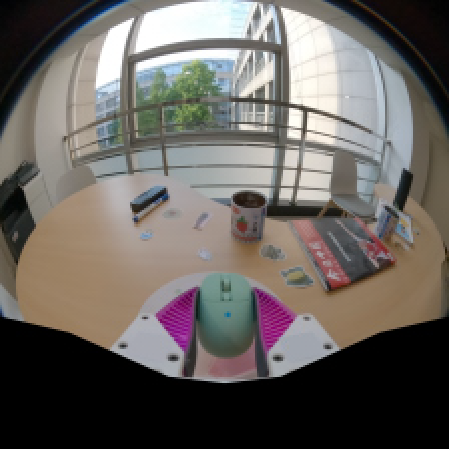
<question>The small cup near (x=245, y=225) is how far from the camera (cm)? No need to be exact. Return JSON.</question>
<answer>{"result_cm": 34}</answer>
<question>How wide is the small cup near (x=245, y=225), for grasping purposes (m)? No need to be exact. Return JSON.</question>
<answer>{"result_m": 0.06}</answer>
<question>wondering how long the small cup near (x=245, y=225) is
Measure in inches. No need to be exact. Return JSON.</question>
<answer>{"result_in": 4}</answer>
